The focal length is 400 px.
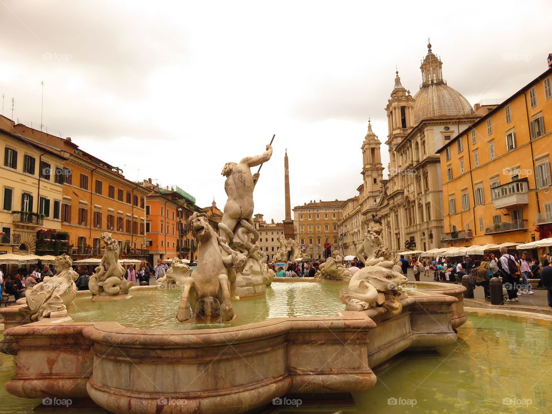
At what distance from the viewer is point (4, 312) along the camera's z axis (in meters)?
4.67

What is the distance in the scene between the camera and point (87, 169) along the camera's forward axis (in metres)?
32.9

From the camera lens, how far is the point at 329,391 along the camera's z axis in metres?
3.52

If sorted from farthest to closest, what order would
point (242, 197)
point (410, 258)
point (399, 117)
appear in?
point (399, 117)
point (410, 258)
point (242, 197)

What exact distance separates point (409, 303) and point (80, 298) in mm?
5676

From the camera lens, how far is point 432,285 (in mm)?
8047

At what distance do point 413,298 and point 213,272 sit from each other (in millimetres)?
2511

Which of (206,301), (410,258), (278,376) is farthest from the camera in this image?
(410,258)

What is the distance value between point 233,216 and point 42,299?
4.00 meters

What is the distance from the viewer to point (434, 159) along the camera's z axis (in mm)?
45625

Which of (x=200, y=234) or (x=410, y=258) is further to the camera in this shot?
(x=410, y=258)

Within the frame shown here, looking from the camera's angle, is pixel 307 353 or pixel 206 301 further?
pixel 206 301

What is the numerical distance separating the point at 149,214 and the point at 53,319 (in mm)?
44338

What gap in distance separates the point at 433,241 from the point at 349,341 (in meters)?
45.9

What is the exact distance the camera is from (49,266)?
24.5m

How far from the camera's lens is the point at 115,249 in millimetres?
6938

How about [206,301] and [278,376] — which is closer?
[278,376]

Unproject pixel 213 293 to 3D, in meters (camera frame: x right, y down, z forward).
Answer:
(-0.68, 0.95, 4.35)

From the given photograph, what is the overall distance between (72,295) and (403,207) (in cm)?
5640

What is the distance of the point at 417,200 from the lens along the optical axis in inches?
2005

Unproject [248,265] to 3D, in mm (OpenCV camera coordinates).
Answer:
(-526, 1136, 7672)

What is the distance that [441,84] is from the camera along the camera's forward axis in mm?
64000

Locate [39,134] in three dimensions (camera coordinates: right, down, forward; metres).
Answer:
(-18.57, -5.71, 31.23)
